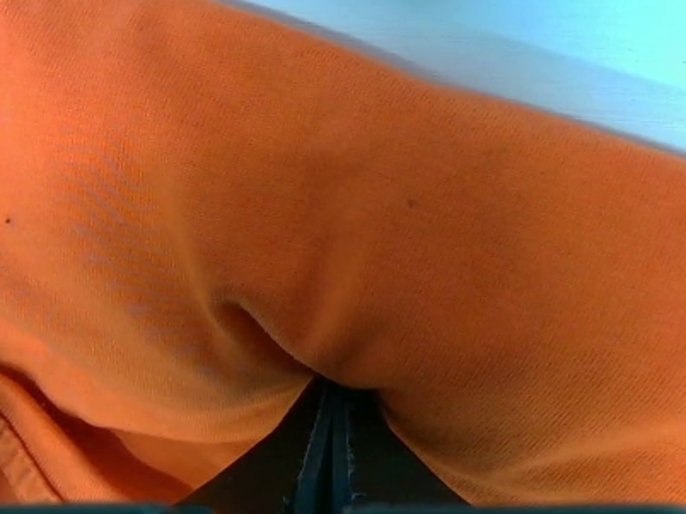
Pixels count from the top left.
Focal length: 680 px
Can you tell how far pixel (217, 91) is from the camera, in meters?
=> 0.11 meters
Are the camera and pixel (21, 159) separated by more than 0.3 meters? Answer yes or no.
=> no
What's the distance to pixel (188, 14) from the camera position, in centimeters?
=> 11 centimeters
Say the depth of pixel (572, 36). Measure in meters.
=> 0.10 meters
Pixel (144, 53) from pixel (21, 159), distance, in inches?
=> 1 inch
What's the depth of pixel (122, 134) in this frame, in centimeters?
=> 11 centimeters
